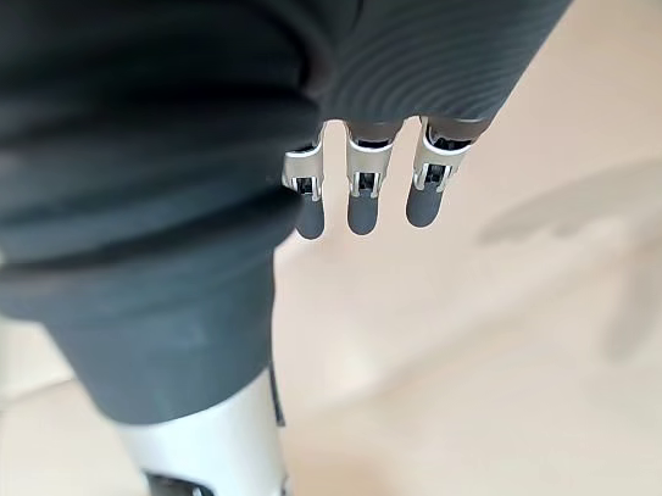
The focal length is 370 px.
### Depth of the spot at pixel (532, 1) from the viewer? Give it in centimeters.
6.3 cm

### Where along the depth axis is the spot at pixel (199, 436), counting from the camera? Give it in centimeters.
6.7 cm

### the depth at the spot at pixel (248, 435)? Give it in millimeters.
72 mm

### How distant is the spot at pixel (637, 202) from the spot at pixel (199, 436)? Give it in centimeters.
23.3 cm

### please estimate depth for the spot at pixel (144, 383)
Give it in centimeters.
6.2 cm

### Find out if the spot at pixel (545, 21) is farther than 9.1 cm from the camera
No

